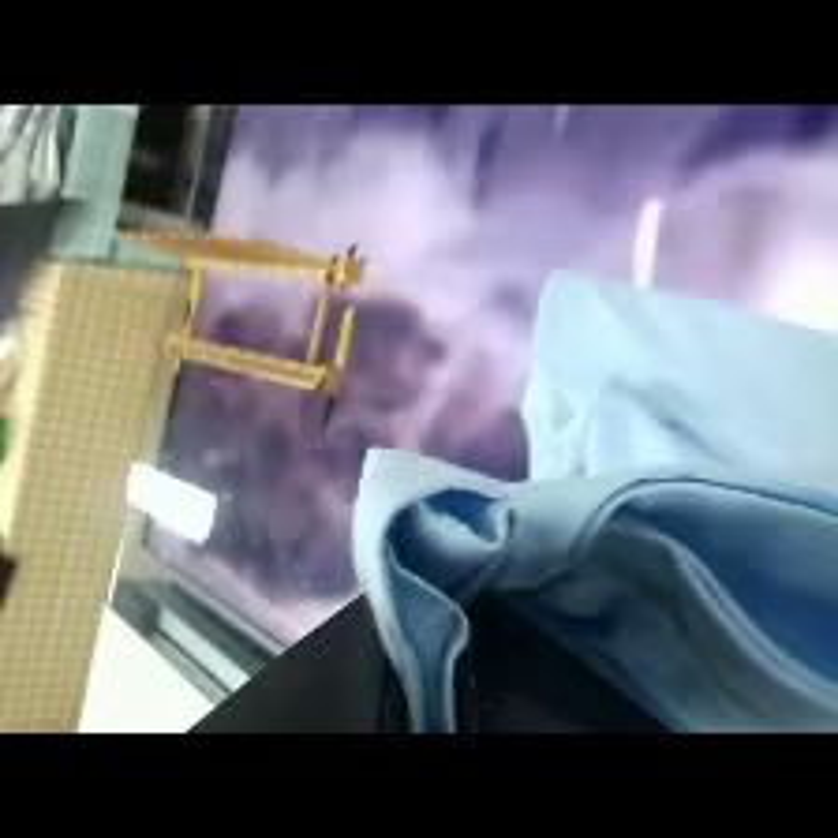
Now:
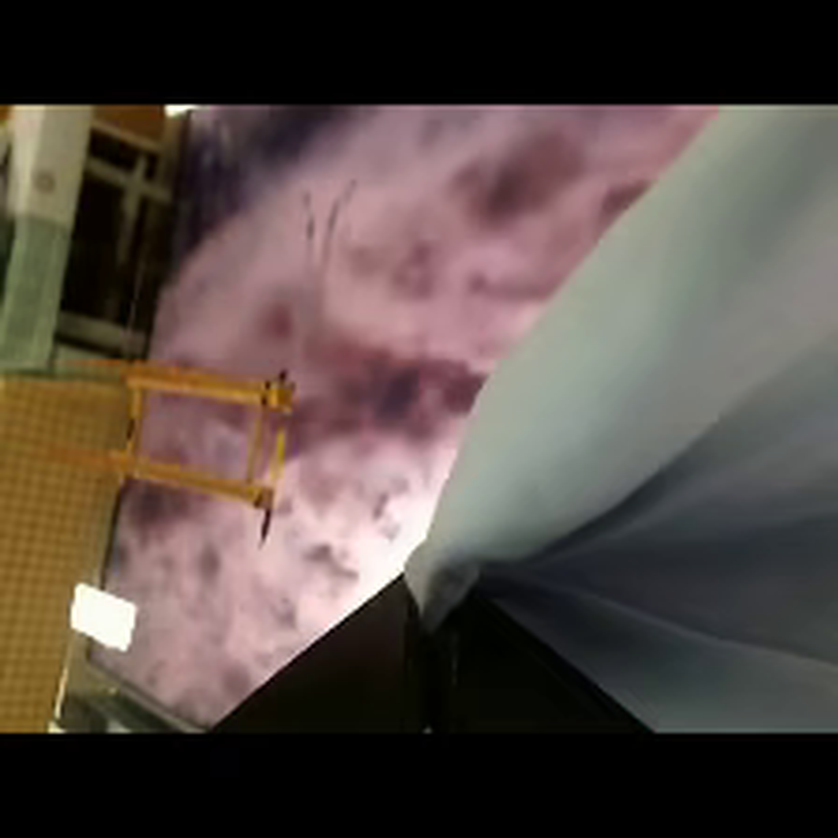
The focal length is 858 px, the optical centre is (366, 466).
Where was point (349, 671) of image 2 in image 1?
on the gripper
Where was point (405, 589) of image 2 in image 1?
on the gripper
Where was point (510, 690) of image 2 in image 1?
on the gripper
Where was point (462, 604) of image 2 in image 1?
on the gripper
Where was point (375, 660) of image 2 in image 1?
on the gripper
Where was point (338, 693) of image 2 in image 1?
on the gripper
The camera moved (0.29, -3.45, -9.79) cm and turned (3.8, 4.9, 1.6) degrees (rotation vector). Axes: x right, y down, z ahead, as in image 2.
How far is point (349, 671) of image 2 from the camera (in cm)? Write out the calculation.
Same point in image 1: it moves with the camera, so can't triangulate
Estimated depth ≈ 11.5 cm
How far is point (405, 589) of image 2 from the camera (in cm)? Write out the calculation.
Same point in image 1: it moves with the camera, so can't triangulate
Estimated depth ≈ 15.3 cm
